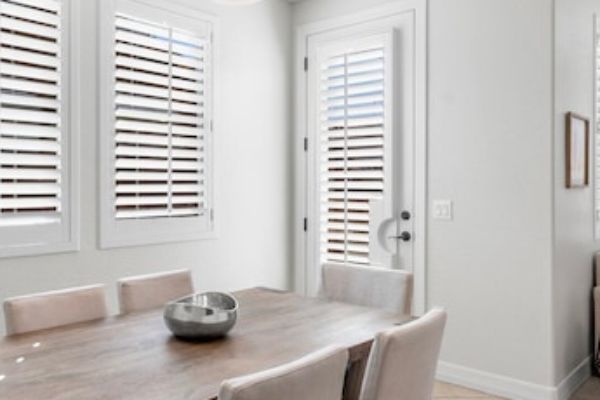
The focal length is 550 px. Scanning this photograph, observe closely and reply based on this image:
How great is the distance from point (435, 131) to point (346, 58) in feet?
2.82

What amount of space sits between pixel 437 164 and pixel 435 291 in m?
0.82

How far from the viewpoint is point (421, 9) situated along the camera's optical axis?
366 centimetres

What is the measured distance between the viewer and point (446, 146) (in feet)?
11.9

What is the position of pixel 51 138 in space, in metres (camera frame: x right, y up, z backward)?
(-1.31, 0.33, -2.74)

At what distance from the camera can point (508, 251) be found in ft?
11.1

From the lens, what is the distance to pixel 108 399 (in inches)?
51.6

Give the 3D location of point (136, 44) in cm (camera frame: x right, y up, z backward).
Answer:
(-98, 93, -316)

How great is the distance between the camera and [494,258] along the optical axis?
11.3 feet

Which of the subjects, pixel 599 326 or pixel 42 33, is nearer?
pixel 42 33

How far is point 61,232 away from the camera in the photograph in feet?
9.21

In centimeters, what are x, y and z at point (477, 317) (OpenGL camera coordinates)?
(107, -72, -354)

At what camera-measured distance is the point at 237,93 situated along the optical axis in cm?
386

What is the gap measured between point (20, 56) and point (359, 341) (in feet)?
7.00

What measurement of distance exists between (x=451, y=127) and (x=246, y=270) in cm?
170

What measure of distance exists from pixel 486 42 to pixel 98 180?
244cm

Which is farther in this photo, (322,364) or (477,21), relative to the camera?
(477,21)

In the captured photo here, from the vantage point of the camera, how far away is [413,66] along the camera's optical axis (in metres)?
3.72

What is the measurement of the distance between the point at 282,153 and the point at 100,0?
184 centimetres

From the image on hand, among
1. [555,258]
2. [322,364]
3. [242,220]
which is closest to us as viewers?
[322,364]

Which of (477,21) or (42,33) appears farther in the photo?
(477,21)

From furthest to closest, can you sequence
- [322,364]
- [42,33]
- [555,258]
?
[555,258] → [42,33] → [322,364]

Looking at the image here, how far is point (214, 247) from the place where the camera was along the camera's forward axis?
371 cm
